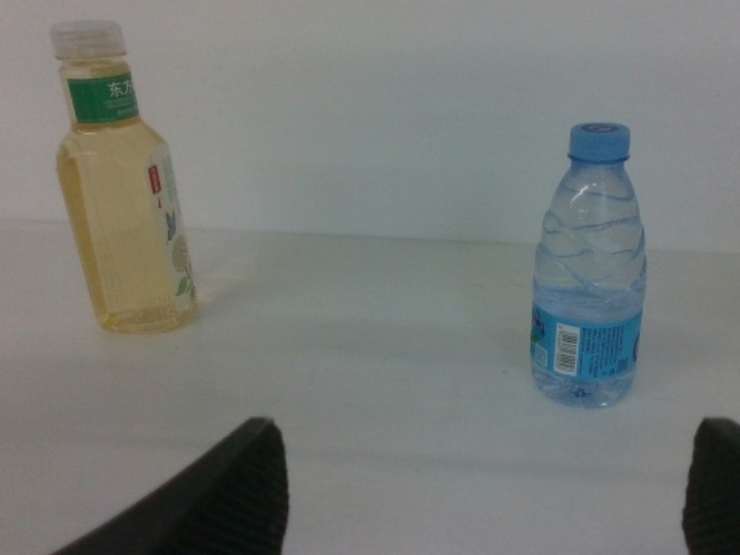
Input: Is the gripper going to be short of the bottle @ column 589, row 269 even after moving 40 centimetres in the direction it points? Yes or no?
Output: No.
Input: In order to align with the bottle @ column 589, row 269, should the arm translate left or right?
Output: Pretty sure it's right.
